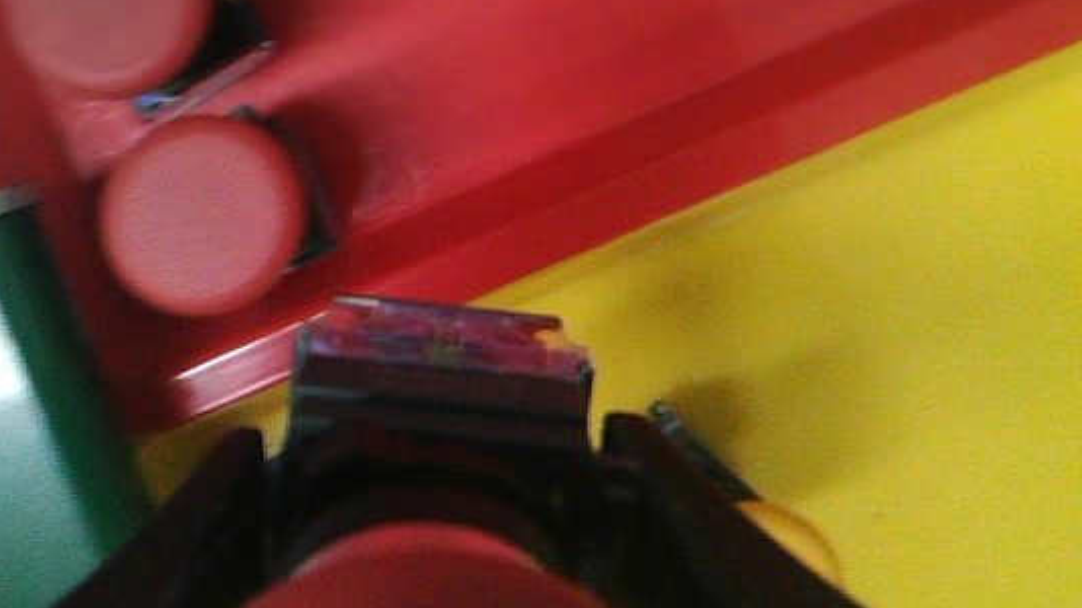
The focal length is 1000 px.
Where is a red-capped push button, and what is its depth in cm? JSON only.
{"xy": [205, 205], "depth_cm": 19.0}
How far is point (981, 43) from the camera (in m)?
0.238
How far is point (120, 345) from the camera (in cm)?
25.2
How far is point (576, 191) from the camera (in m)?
0.238
